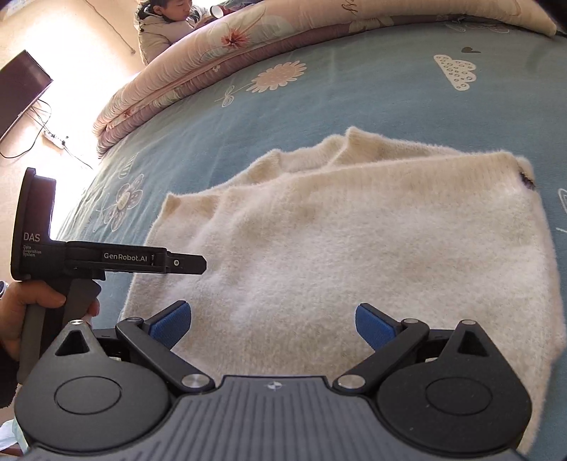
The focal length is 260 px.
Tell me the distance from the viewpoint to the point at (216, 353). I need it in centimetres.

21.5

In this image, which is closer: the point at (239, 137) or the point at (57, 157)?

point at (239, 137)

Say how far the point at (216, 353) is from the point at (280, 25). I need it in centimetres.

70.7

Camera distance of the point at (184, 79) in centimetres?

73.1

